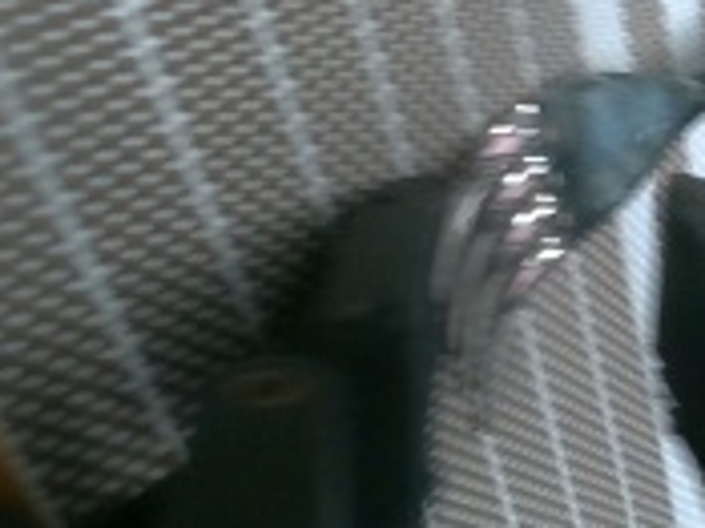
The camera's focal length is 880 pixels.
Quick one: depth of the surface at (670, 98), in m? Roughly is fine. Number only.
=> 0.13
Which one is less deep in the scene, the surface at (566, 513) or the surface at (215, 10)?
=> surface at (215, 10)
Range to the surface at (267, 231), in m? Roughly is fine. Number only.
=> 0.09
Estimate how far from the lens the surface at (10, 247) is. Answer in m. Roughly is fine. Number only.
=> 0.08
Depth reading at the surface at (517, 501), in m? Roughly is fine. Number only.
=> 0.13
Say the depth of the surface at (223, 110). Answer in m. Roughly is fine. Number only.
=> 0.09
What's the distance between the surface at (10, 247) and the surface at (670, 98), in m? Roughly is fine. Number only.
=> 0.09
